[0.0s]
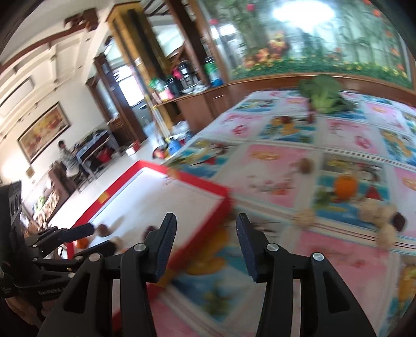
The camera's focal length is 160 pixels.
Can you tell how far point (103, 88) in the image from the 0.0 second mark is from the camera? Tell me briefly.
About 3.12 meters from the camera.

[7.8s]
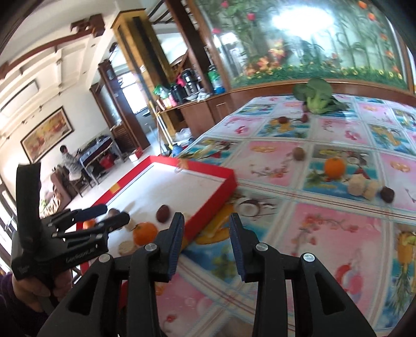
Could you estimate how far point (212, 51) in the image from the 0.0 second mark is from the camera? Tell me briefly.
Roughly 1.12 meters.

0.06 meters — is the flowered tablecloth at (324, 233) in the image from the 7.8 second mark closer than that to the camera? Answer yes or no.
No.

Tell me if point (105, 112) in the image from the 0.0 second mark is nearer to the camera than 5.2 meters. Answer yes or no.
Yes.

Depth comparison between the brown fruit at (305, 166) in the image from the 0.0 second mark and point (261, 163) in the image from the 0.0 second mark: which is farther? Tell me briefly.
My answer is point (261, 163) in the image from the 0.0 second mark.

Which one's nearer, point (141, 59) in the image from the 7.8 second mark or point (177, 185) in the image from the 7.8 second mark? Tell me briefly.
Point (177, 185) in the image from the 7.8 second mark.

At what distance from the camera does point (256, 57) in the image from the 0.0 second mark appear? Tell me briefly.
About 1.00 meters.

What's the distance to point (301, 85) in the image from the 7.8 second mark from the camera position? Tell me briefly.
It's 0.34 meters away.

